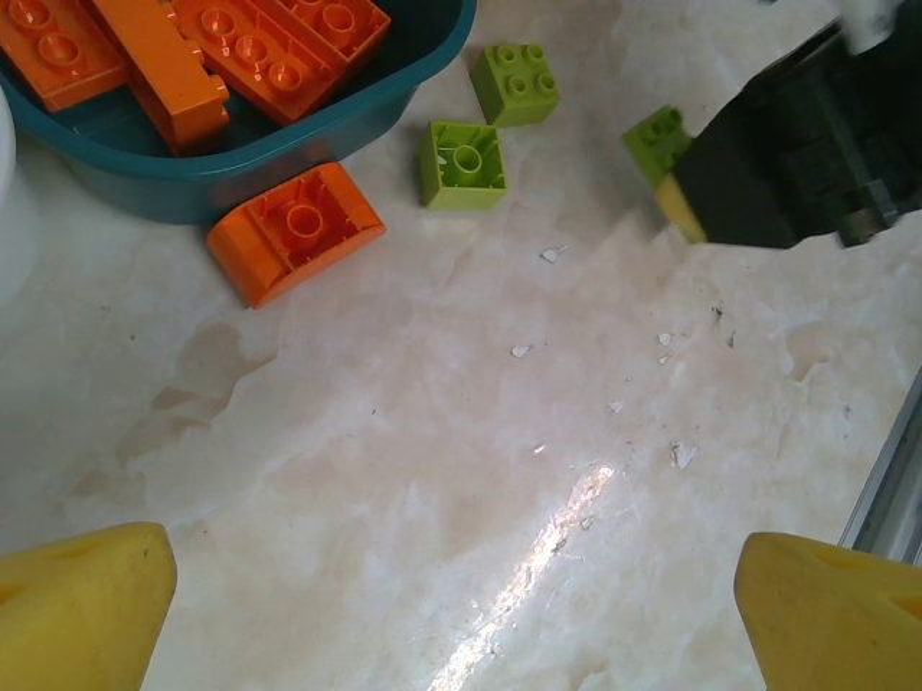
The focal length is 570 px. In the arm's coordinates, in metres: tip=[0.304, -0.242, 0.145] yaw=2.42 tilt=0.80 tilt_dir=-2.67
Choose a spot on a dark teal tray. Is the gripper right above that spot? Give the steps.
Dark teal tray: at (123, 179)
Where the gripper would land: (332, 530)
Offset right in the image ≈ -0.075 m
Offset up in the image ≈ 0.099 m
Image right, in the arm's axes = (cos(yaw), sin(yaw)) = (cos(2.42), sin(2.42)) = (-0.751, 0.661)
Image up, in the arm's axes = (-sin(yaw), cos(yaw)) = (-0.661, -0.751)
Move = offset right × image right + offset up × image up = -0.075 × (-0.751, 0.661) + 0.099 × (-0.661, -0.751) = (-0.009, -0.124) m
Target = tip + move = (0.304, -0.242) + (-0.009, -0.124) = (0.295, -0.366) m
Length of the move = √((-0.009)² + (-0.124)²) = 0.124 m
Lined up (within 0.02 m)? 0.124 ≥ 0.02, so no
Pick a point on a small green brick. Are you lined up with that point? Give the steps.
Small green brick: at (513, 79)
Where the gripper would land: (332, 530)
Offset right in the image ≈ 0.065 m
Offset up in the image ≈ 0.198 m
Image right, in the arm's axes = (cos(yaw), sin(yaw)) = (cos(2.42), sin(2.42)) = (-0.751, 0.661)
Image up, in the arm's axes = (-sin(yaw), cos(yaw)) = (-0.661, -0.751)
Move = offset right × image right + offset up × image up = 0.065 × (-0.751, 0.661) + 0.198 × (-0.661, -0.751) = (-0.180, -0.106) m
Target = tip + move = (0.304, -0.242) + (-0.180, -0.106) = (0.124, -0.348) m
Length of the move = √((-0.180)² + (-0.106)²) = 0.209 m
Lined up (within 0.02 m)? 0.209 ≥ 0.02, so no
